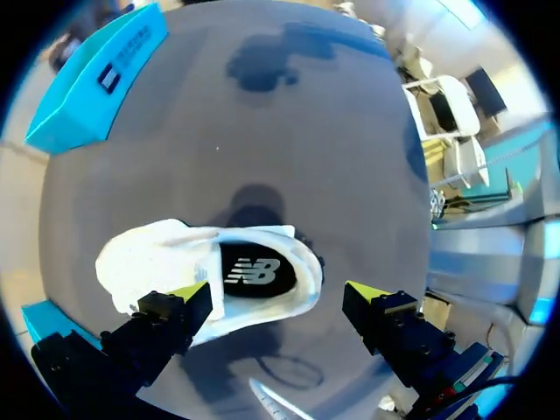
distance between the dark insole at (263, 252) and the logo at (252, 272):
2.6 cm
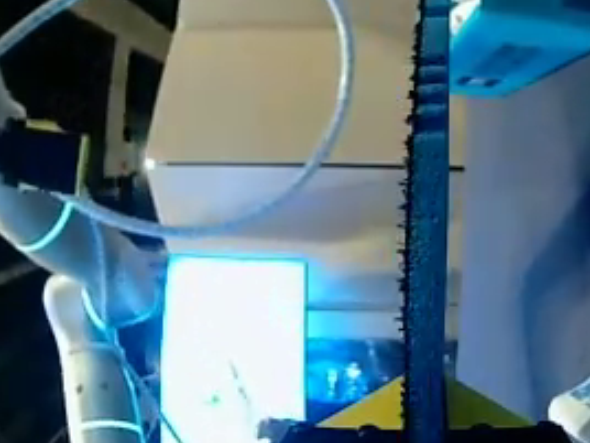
distance between the point at (80, 153) and the point at (494, 305):
71.5 cm
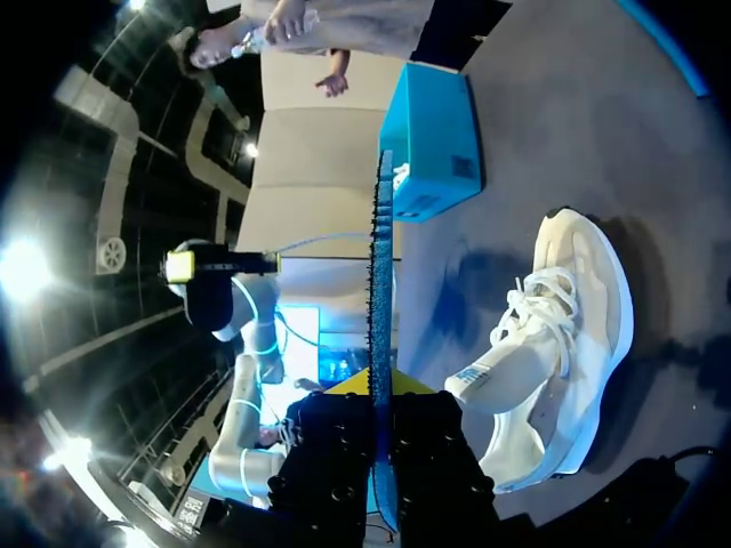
distance between the point at (247, 183) and the point at (575, 188):
621.5 cm
